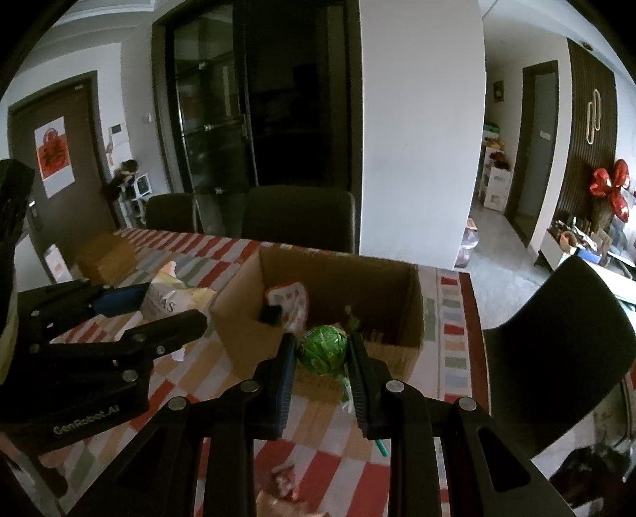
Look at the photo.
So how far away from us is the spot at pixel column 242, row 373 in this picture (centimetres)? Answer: around 32 cm
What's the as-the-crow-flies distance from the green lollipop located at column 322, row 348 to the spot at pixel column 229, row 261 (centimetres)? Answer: around 56 cm
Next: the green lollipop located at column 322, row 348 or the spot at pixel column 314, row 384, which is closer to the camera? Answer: the green lollipop located at column 322, row 348
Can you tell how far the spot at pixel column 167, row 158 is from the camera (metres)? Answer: around 1.53 m
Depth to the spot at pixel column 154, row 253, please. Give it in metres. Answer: around 0.67 m
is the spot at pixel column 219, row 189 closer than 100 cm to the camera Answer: no
